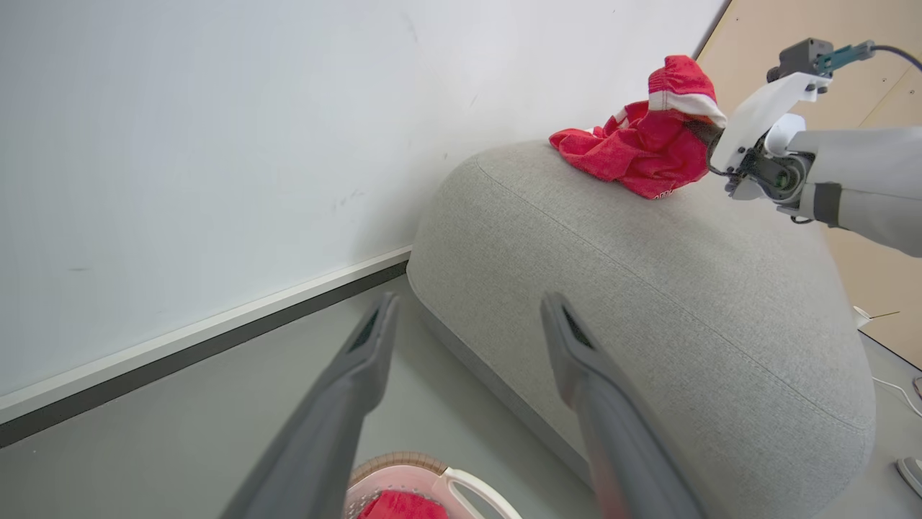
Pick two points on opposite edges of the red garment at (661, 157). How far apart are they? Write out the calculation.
Actual size: about 12.1 cm
Opposite edges: (626, 105), (681, 187)
Size in the image = sqrt((681 - 626)^2 + (187 - 105)^2) = 99 px
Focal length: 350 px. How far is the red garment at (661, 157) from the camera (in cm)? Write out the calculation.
Depth = focal length * actual size / size in the image = 350 * 12.1 / 99 = 42.8 cm
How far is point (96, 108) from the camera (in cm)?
25.9
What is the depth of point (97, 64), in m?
0.24
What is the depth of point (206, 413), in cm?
43.3
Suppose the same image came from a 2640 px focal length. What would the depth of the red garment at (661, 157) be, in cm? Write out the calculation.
Depth = focal length * actual size / size in the image = 2640 * 12.1 / 99 = 322.7 cm
